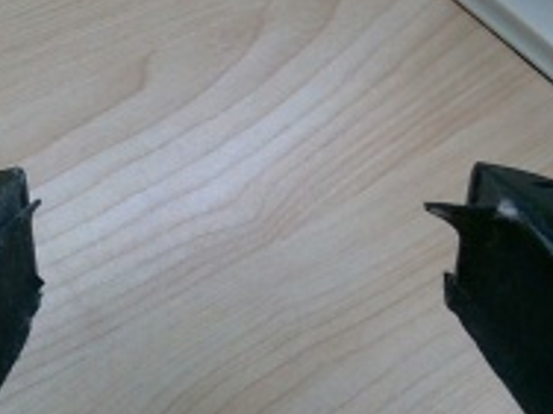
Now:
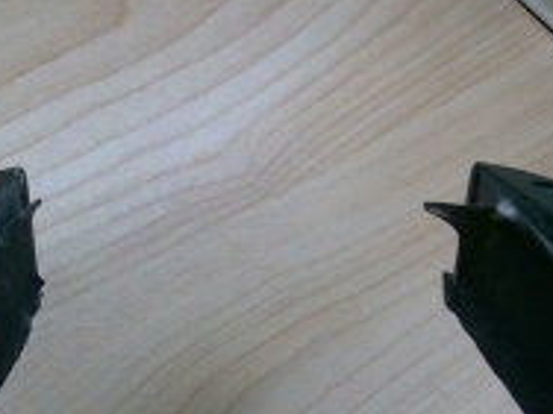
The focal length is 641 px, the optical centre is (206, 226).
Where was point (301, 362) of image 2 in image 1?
[307, 387]
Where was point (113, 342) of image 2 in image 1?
[141, 372]
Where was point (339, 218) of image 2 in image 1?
[341, 256]
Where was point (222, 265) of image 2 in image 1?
[235, 302]
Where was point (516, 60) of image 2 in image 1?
[505, 101]
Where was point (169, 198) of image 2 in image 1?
[187, 243]
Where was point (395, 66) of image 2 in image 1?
[391, 113]
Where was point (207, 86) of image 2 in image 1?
[219, 141]
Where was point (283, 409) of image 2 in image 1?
out of view
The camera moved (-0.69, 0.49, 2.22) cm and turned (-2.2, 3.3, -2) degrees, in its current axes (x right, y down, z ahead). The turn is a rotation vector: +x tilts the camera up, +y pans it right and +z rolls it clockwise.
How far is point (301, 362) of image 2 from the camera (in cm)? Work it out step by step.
In image 1: (307, 387)
Lens distortion: small
Without the rotation = (307, 387) rotated by (2.2, -3.3, 2) degrees = (264, 363)
Parallax in x = 264 - 301 = -37 px
Pixels from centre = 264 - 206 = 58 px
Depth = (focal length · move right - pixels from centre · move ahead) / parallax = (641 · (-0.69) - 58 · 2.22) / (-37) = (-442.29 - 128.76) / (-37) = -571.05 / (-37) = 15.4 cm
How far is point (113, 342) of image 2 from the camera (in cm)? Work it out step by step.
In image 1: (141, 372)
Lens distortion: small
Without the rotation = (141, 372) rotated by (2.2, -3.3, 2) degrees = (99, 344)
Parallax in x = 99 - 113 = -14 px
Pixels from centre = 99 - 206 = -107 px
Depth = (focal length · move right - pixels from centre · move ahead) / parallax = (641 · (-0.69) - (-107) · 2.22) / (-14) = (-442.29 - (-237.54)) / (-14) = -204.75 / (-14) = 14.6 cm
